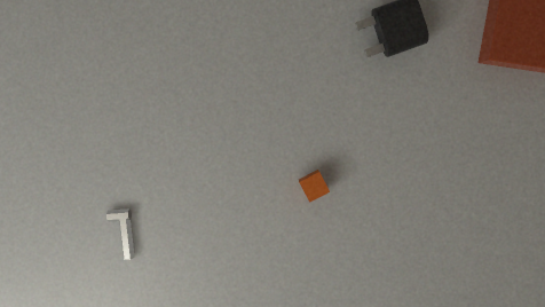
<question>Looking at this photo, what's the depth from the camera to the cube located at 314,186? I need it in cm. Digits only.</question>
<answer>39.0</answer>
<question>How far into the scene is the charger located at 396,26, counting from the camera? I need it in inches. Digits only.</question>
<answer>14.7</answer>
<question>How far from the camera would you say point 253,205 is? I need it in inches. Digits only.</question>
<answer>16.2</answer>
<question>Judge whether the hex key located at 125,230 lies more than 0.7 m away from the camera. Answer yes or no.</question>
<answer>no</answer>
